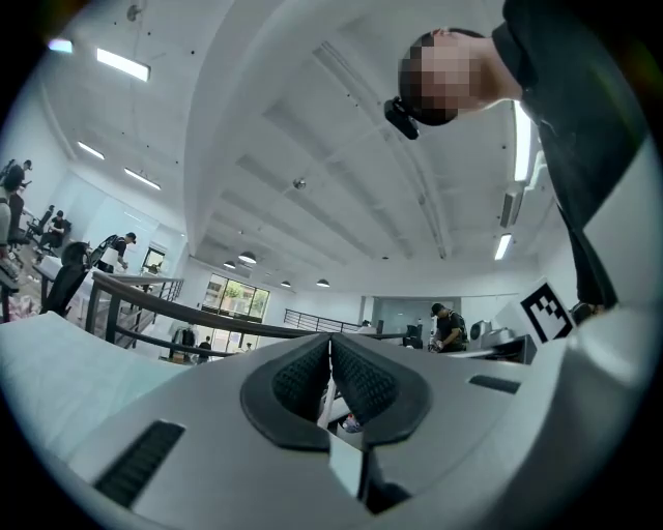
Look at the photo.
Of the surface at (277, 317) and the surface at (314, 163), which one is farther from the camera? Answer: surface at (277, 317)
Can you estimate how far the surface at (277, 317) is from the surface at (329, 167)? Report lengths in m. Answer: 6.76
When you look at this picture and think about how far things are from the camera, which would you say is nearer, the surface at (435, 219) or the surface at (224, 302)? Answer: surface at (435, 219)
How far back from the lens is the surface at (466, 264)? Report lengths in m. Answer: 3.95
